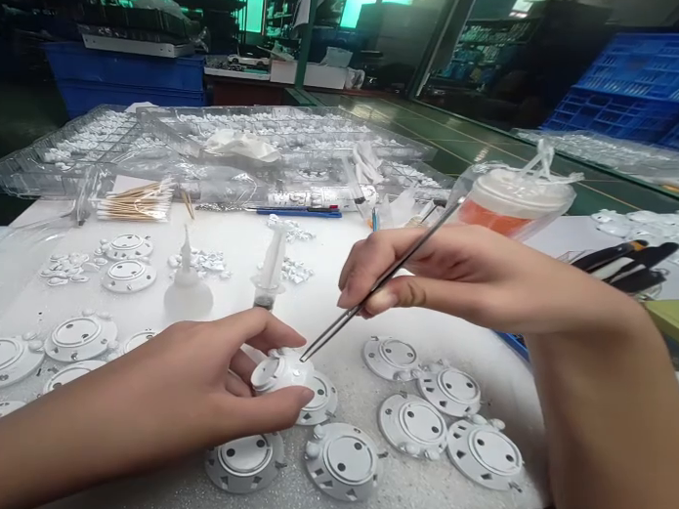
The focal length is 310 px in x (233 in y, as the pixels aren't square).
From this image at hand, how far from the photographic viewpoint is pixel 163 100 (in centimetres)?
136.0

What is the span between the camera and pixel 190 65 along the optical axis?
131.2 cm

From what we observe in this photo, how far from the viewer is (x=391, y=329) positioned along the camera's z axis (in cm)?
27.7

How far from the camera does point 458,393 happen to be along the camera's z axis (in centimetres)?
22.3

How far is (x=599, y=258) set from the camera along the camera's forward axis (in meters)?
0.303

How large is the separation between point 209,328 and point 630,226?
0.666 metres

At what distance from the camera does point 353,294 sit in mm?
141

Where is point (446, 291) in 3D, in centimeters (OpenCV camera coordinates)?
(4.6, 2.2, 14.8)

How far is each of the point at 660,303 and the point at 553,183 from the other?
0.491 ft

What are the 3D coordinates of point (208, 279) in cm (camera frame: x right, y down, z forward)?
(-12.0, 3.0, 26.3)

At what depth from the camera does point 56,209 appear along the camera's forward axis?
0.319 meters

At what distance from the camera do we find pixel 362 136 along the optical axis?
66.7 centimetres

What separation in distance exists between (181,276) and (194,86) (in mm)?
1673

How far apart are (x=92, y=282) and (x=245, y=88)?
181.0cm

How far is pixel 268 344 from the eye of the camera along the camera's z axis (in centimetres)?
19.2

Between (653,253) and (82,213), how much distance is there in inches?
20.64

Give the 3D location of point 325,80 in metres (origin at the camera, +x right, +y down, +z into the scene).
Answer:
(-0.081, -1.141, 1.554)
